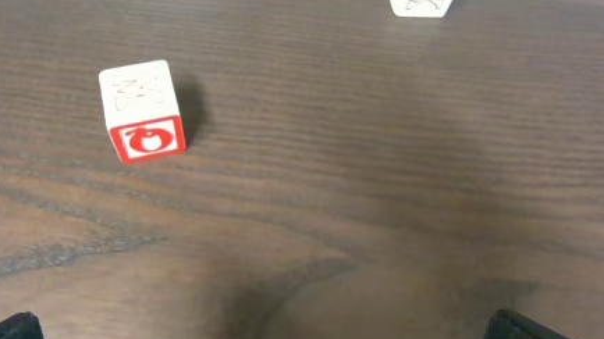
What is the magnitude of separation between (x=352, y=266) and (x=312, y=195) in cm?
3.6

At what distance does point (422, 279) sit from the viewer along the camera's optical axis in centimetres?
19.1

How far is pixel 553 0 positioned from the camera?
0.946ft

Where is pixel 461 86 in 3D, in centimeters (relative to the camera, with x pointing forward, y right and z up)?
(24.6, 8.2, 4.3)

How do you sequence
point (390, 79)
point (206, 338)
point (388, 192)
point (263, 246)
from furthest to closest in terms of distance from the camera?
point (390, 79)
point (388, 192)
point (263, 246)
point (206, 338)

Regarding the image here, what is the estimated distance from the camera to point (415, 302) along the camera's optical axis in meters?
0.186

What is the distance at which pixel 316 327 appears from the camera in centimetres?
17.6

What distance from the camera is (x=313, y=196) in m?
0.203

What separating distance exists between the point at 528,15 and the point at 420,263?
174 millimetres

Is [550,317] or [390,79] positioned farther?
[390,79]

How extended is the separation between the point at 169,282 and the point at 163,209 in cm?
3.3

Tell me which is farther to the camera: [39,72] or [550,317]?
[39,72]

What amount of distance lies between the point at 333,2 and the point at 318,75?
0.056m

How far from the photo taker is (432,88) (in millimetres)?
243

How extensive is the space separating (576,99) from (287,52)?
15.4 cm

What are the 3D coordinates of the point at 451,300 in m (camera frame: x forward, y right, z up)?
(0.189, 0.060, -0.054)

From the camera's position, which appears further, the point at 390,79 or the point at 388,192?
the point at 390,79

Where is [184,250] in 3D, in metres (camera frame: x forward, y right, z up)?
(0.183, -0.049, -0.034)

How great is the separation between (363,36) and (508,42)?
0.270 ft

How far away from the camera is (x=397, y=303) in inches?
7.29

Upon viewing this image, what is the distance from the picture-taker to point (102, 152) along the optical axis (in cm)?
20.0

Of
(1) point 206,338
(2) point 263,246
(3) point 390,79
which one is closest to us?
(1) point 206,338

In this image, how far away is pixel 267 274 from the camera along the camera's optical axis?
0.183 meters
